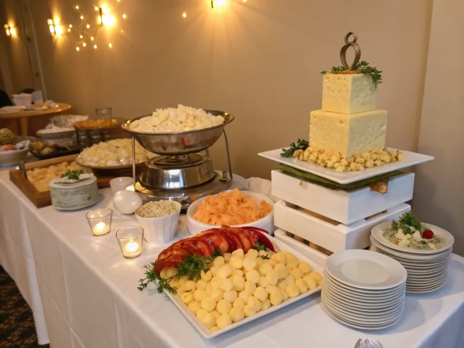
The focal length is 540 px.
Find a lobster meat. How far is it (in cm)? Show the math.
Location: (211, 245)
Endpoints: (155, 262), (266, 232)
Size in the image = sqrt((266 - 155)**2 + (262 - 232)**2) = 115 px
Real size ~ 28.6 cm
Depth = focal length * real size / size in the image = 540 * 28.6 / 115 = 134.3 cm
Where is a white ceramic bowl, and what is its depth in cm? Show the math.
Location: (258, 223)
Endpoints: (187, 218), (273, 213)
Size in the image = sqrt((273 - 187)**2 + (218 - 213)**2) = 86 px
Real size ~ 24.1 cm
Depth = focal length * real size / size in the image = 540 * 24.1 / 86 = 151.3 cm
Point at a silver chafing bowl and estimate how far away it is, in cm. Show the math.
Location: (180, 137)
Endpoints: (137, 140), (233, 119)
Size in the image = sqrt((233 - 137)**2 + (140 - 119)**2) = 98 px
Real size ~ 29.7 cm
Depth = focal length * real size / size in the image = 540 * 29.7 / 98 = 163.7 cm
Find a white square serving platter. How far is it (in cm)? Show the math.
Location: (348, 175)
Endpoints: (258, 154), (433, 158)
Size in the image = sqrt((433 - 258)**2 + (158 - 154)**2) = 175 px
Real size ~ 42.5 cm
Depth = focal length * real size / size in the image = 540 * 42.5 / 175 = 131.1 cm
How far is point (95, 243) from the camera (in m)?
1.53
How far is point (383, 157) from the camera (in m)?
1.32
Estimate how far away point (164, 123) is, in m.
1.64
